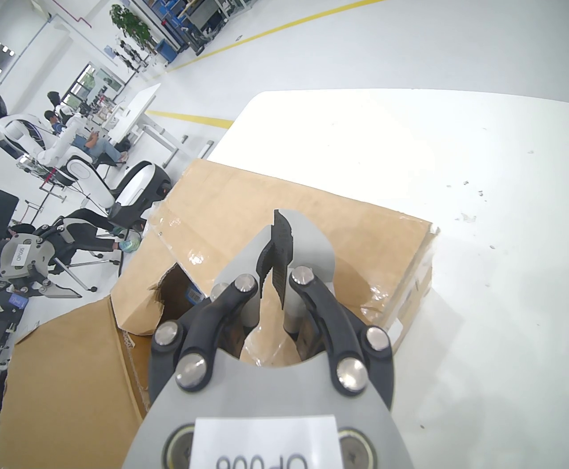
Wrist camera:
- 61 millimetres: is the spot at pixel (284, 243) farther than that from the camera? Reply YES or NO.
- YES.
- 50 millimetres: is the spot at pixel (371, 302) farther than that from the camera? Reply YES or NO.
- YES.
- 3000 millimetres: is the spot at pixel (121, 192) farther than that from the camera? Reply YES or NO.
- NO.
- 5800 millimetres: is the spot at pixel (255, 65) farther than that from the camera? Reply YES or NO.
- NO.
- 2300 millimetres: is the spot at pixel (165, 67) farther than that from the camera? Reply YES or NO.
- YES.
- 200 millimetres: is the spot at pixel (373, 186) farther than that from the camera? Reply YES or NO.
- YES.
